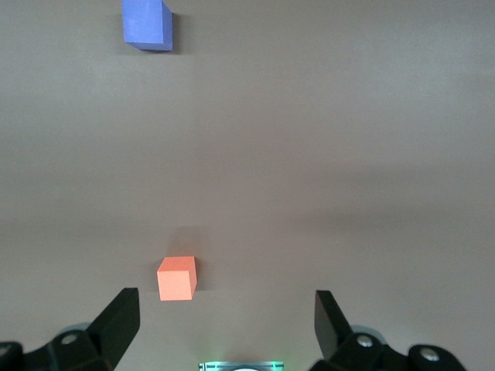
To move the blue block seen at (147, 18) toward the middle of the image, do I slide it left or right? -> right
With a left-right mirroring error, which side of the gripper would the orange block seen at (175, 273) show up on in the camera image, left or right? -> right
